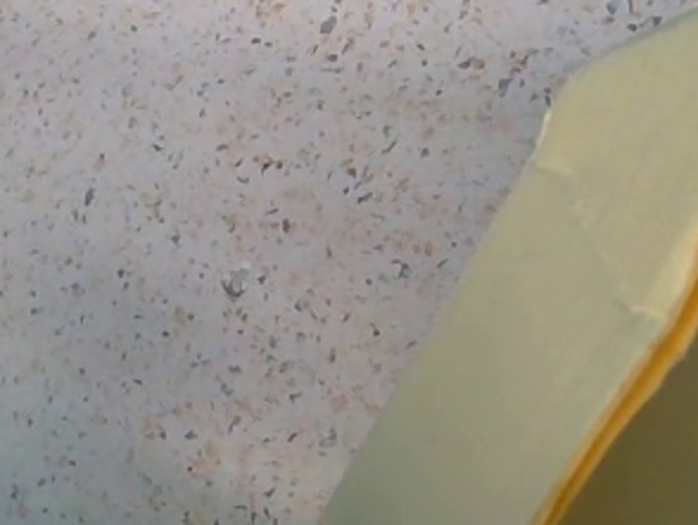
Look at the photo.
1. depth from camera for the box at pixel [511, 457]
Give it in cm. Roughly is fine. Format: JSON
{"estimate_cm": 7}
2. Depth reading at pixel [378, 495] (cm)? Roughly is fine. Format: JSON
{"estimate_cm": 8}
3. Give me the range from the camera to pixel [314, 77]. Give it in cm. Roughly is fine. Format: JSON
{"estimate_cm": 25}
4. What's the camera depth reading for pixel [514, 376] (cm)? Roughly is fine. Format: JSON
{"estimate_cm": 7}
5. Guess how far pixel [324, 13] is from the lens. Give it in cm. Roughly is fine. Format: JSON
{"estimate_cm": 26}
